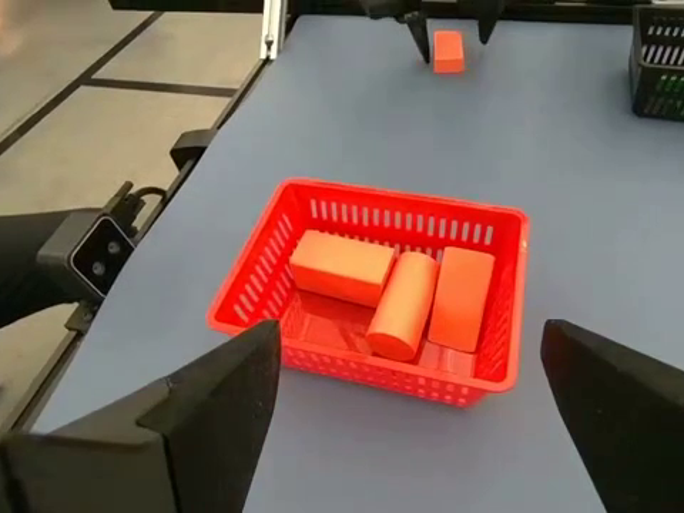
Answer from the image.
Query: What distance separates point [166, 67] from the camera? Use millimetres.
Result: 2113 millimetres
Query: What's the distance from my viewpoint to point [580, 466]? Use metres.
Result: 0.217 metres
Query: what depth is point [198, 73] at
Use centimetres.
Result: 204.2 centimetres
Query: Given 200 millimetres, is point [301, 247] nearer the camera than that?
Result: no
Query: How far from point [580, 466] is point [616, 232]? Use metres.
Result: 0.161 metres
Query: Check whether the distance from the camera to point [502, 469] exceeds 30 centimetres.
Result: no
